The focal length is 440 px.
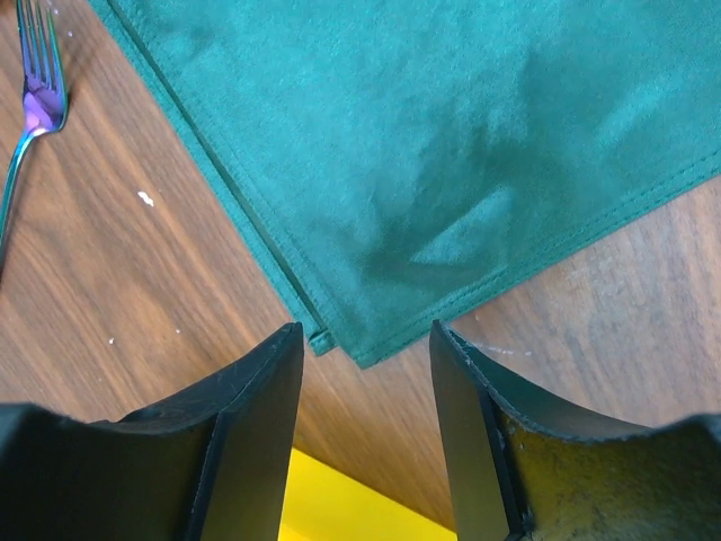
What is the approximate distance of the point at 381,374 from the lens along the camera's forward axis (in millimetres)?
200

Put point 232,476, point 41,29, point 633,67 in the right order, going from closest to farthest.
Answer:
point 232,476, point 633,67, point 41,29

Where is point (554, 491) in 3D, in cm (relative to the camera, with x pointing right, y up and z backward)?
(2.4, -2.7, -5.6)

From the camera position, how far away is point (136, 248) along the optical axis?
21.5cm

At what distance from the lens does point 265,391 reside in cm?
9.5

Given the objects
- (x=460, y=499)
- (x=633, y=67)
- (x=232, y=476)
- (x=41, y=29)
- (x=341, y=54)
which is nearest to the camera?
(x=232, y=476)

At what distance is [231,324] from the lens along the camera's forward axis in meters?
0.214

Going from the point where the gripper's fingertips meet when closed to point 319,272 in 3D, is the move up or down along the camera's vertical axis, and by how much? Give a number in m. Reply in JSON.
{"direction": "up", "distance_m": 0.020}

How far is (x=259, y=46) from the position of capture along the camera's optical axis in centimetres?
16.7

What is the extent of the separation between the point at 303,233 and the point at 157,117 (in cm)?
8.2

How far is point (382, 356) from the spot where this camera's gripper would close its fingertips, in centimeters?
4.7

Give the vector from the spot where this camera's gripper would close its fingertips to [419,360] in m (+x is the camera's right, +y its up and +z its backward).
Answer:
(0.023, -0.018, -0.043)

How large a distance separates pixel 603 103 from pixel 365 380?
0.470ft

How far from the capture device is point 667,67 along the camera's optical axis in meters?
0.135

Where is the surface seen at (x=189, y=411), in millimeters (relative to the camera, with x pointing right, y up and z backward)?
(-30, -22, -73)

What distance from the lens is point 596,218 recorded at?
154mm

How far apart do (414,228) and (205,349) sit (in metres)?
0.126

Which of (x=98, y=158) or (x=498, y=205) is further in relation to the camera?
(x=98, y=158)

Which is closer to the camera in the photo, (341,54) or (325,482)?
(341,54)

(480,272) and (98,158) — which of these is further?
(98,158)

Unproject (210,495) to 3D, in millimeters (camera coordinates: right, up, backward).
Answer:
(-23, -32, -64)

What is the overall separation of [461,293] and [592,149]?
6.9 cm

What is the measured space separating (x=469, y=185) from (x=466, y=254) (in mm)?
26

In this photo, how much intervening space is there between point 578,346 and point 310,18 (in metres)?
0.159

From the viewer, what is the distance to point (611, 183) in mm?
149

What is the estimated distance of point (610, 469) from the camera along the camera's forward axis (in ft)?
0.146

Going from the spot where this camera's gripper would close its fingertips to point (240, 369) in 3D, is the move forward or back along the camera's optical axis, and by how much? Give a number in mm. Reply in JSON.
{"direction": "back", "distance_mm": 50}
